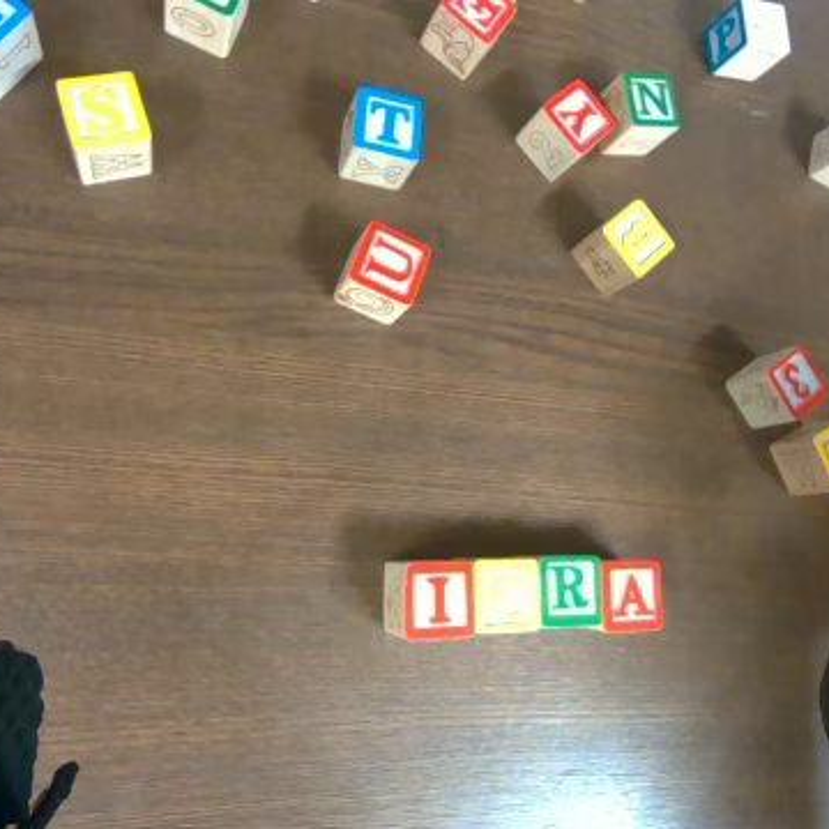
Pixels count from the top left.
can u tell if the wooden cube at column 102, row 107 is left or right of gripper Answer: left
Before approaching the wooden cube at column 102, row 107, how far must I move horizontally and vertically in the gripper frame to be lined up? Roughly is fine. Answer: 0.12 m left, then 0.05 m up
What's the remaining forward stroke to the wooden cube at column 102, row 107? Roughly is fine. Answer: 0.25 m
